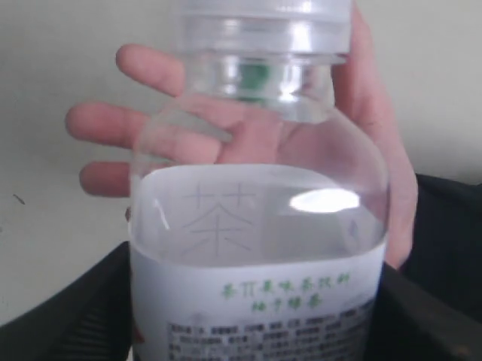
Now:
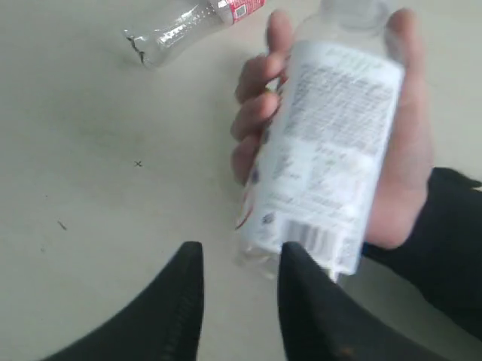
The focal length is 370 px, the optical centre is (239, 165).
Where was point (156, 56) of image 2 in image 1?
out of view
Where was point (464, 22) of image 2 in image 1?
out of view
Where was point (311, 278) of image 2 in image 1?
on the gripper
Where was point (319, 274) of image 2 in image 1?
on the gripper
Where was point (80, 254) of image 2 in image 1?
[43, 233]
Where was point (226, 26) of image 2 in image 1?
out of view
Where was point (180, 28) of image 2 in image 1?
out of view
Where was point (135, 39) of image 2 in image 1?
out of view
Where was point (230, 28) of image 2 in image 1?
out of view
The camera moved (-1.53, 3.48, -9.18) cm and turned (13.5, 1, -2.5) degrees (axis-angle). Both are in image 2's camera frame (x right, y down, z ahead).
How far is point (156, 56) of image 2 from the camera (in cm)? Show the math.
Same point in image 1: out of view, so can't triangulate
Estimated depth ≈ 44.4 cm
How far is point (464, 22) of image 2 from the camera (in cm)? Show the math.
Same point in image 1: out of view, so can't triangulate
Estimated depth ≈ 46.0 cm
